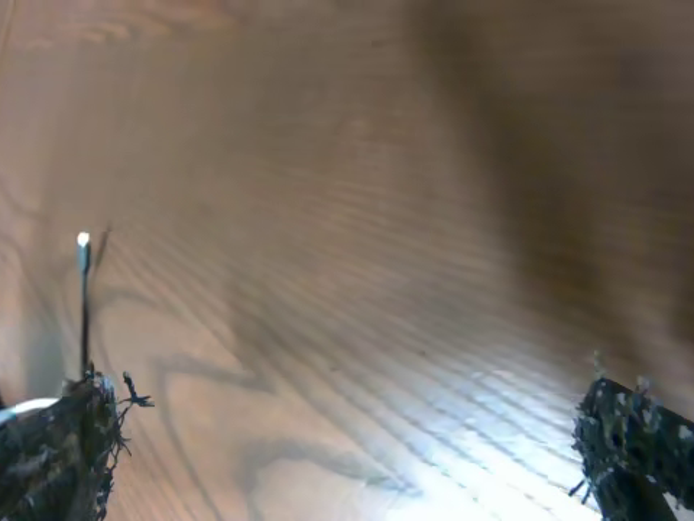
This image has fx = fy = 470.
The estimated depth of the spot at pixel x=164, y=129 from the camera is 326 millimetres.
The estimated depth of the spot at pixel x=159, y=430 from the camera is 276 millimetres.
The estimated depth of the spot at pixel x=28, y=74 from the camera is 597 millimetres.
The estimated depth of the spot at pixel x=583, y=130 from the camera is 145 millimetres.
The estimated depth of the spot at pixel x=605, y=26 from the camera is 145 millimetres.
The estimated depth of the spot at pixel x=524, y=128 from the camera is 158 millimetres.
